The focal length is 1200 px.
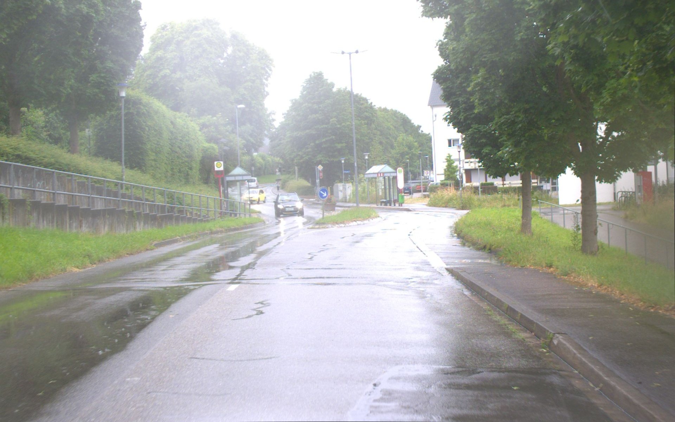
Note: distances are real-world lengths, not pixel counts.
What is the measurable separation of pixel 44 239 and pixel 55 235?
2.13 meters

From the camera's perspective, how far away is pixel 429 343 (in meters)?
11.3

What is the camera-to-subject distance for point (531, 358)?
1056 centimetres

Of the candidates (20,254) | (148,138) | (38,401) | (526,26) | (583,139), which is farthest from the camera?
(148,138)

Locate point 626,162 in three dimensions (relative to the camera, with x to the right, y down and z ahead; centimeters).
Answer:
(644, -96, 2664)

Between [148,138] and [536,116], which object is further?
[148,138]

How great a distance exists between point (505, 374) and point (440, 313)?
166 inches

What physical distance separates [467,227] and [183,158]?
29793mm

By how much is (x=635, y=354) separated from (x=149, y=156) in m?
45.6

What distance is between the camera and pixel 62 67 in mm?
38835

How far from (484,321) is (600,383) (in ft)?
12.8

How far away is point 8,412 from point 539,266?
14.1m

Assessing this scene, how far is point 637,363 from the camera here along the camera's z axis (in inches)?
379

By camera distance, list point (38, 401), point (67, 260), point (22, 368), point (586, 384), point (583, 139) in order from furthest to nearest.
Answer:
1. point (583, 139)
2. point (67, 260)
3. point (22, 368)
4. point (586, 384)
5. point (38, 401)

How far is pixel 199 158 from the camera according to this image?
70.6m

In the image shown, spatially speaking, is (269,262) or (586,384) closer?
(586,384)

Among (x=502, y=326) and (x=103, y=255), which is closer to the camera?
(x=502, y=326)

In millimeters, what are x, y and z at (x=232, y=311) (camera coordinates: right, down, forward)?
(-1206, 1219, 14161)

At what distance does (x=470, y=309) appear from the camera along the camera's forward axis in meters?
15.0

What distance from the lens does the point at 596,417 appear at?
805 centimetres

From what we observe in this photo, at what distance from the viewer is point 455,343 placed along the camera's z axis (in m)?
11.3

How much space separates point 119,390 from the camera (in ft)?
28.9

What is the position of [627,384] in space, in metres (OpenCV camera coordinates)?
(2.15, 1.30, 8.88)
